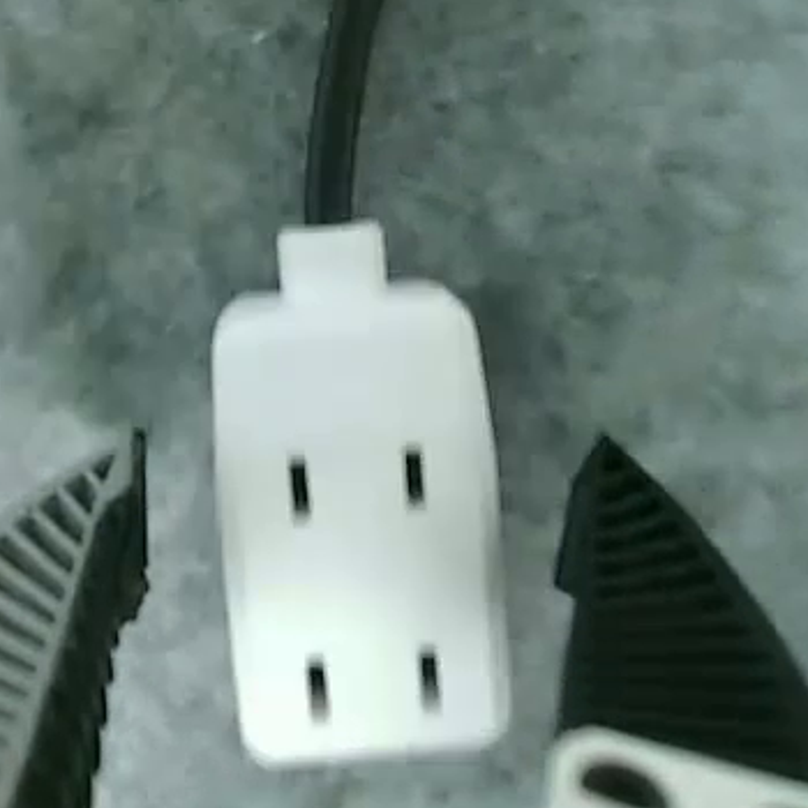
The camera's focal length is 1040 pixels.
Find the depth of the white two-prong plug at [354, 439]. No need to be exact. 11 cm.
Hey, how wide's the white two-prong plug at [354, 439]? No need to be exact. 3 cm.
Longest visible extent of the white two-prong plug at [354, 439]? No need to be exact. 6 cm.
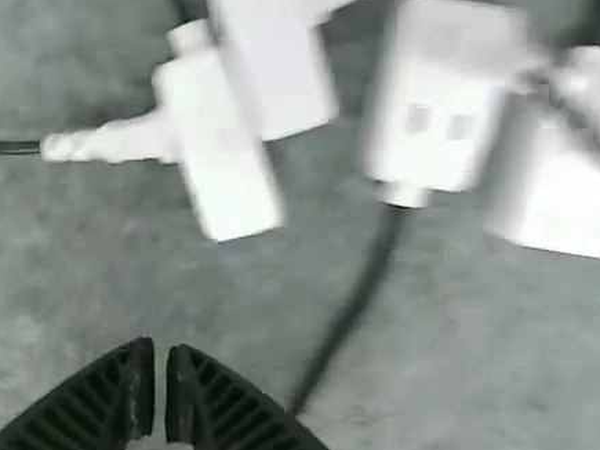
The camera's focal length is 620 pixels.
Find the depth of the white plug at [454, 57]. No need to be exact. 17 cm.
Hey, how wide's the white plug at [454, 57]? No need to be exact. 4 cm.
Longest visible extent of the white plug at [454, 57]? No need to be exact. 6 cm.
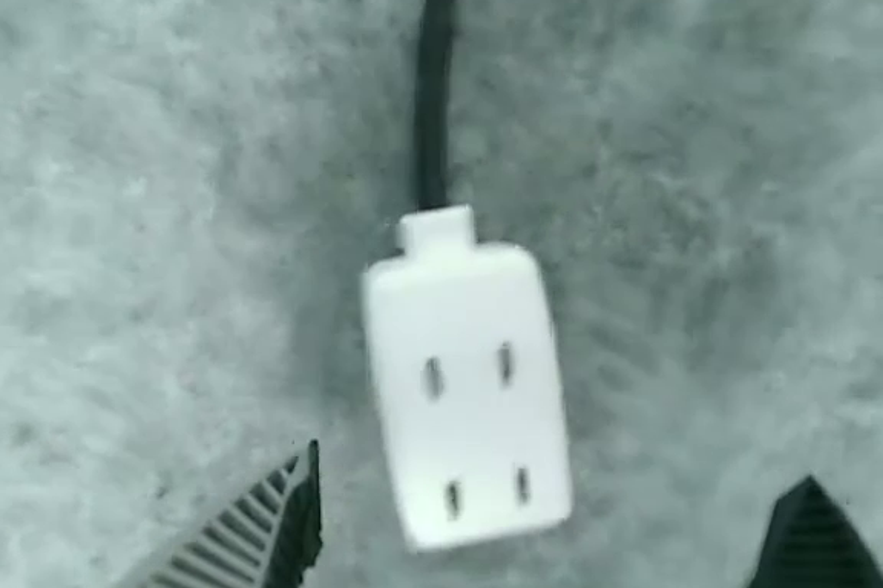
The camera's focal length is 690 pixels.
Find the depth of the white plug at [459, 323]. No need to be exact. 11 cm.
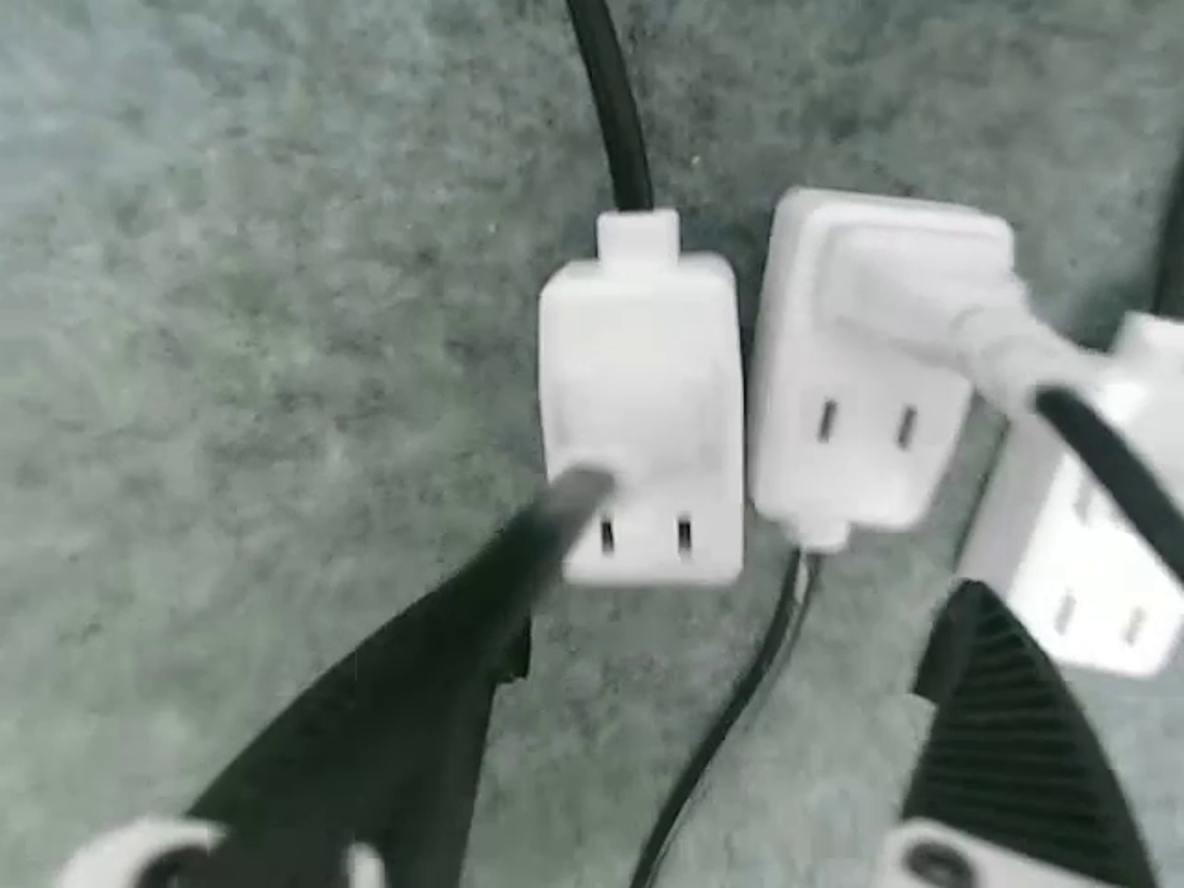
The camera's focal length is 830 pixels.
Find the depth of the white plug at [639, 333]. No need to be exact. 12 cm.
